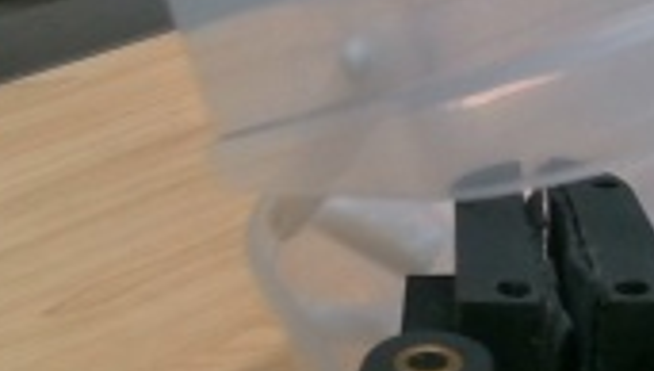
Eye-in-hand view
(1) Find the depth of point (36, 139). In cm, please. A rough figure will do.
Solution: It's 44 cm away.
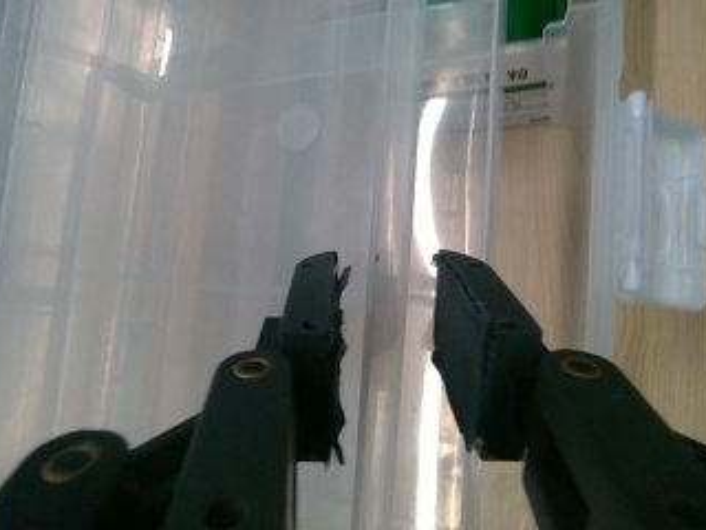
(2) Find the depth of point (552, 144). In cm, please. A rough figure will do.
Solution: It's 25 cm away.
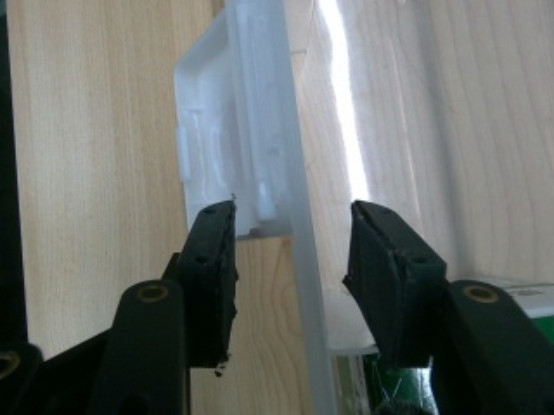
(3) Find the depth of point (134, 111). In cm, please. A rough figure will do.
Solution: It's 19 cm away.
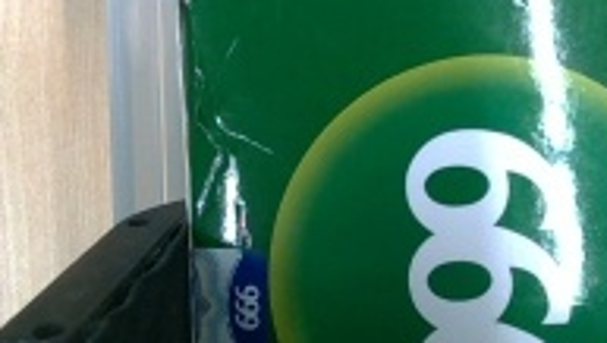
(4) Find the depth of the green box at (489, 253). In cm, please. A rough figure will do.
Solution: It's 8 cm away.
